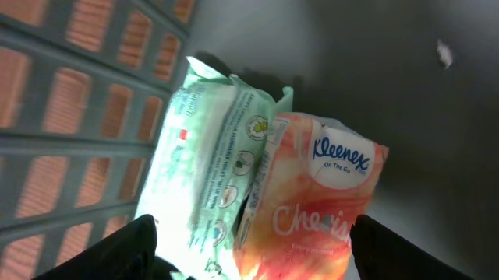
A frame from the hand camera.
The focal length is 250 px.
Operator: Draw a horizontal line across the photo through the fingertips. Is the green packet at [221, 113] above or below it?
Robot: The green packet at [221, 113] appears above the fingertips in the photo.
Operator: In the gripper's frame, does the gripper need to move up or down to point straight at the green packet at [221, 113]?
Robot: Go up.
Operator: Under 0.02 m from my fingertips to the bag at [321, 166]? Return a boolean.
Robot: False
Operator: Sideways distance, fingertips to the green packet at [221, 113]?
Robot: Probably 0.6 in to the left.
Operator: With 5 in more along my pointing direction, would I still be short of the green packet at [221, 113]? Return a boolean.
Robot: False
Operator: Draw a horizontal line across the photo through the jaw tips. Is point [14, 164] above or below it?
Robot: In the photo, point [14, 164] is above the jaw tips.
